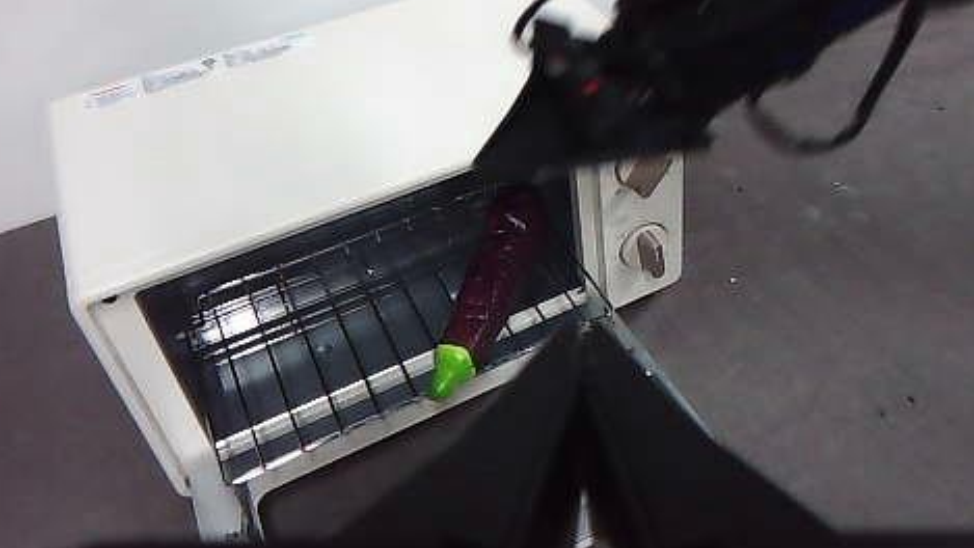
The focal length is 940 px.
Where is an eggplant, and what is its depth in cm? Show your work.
Pixel: (493, 291)
Endpoints: (461, 285), (511, 303)
Span in pixels = √((511 − 461)² + (303 − 285)²) = 53 px
Actual span ≈ 3.4 cm
Distance from the camera = focal length × actual span / span in pixels = 940 × 3.4 / 53 = 60.3 cm
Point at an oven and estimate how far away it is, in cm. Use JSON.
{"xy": [256, 125], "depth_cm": 57.2}
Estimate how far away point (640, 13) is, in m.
0.412
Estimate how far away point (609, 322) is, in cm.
68.3
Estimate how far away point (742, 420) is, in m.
0.629
